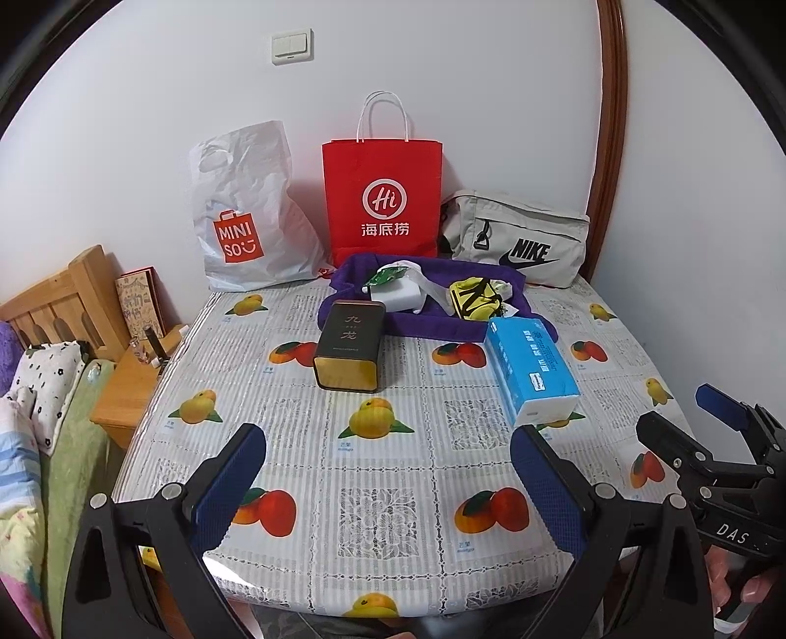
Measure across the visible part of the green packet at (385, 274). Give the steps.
True size ≈ 7.0 cm
Endpoints: (369, 279), (407, 270)
Apparent size = √((407 - 369)² + (279 - 270)²) = 39 px
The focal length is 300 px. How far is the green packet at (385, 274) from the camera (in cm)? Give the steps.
Distance = focal length × true size / apparent size = 300 × 7.0 / 39 = 53.8 cm
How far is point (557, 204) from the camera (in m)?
0.679
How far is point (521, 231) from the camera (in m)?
0.562
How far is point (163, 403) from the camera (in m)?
0.353
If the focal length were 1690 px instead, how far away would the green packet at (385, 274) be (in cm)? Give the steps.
Distance = focal length × true size / apparent size = 1690 × 7.0 / 39 = 303.3 cm
